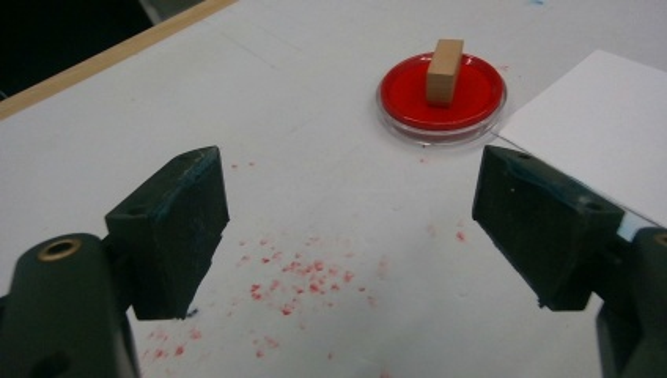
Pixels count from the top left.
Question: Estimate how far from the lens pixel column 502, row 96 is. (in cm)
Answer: 20.7cm.

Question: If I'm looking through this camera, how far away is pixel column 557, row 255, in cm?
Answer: 7.5cm.

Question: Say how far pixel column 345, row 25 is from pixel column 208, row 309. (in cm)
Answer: 26.5cm.

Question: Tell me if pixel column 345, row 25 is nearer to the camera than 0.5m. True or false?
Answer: True.

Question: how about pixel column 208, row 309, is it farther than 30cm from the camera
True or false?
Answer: False.

